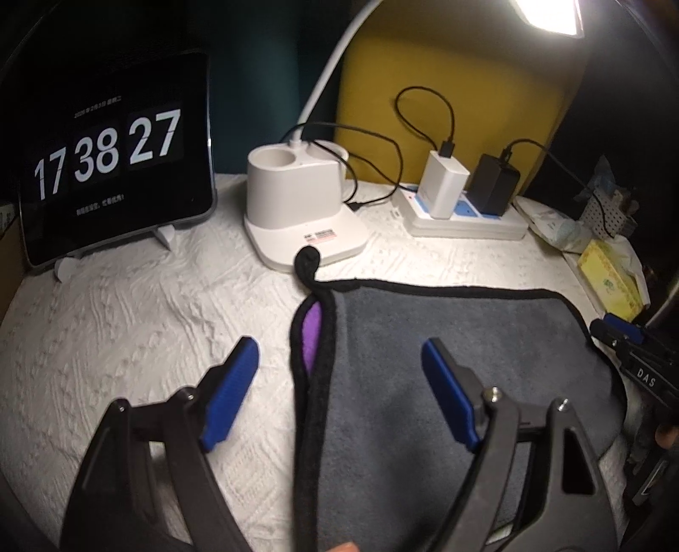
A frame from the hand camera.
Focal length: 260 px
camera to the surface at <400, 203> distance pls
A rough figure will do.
29 cm
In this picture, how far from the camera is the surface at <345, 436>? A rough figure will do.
12 cm
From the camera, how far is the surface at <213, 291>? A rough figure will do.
18 cm
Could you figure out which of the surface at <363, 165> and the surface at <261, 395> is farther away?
the surface at <363, 165>
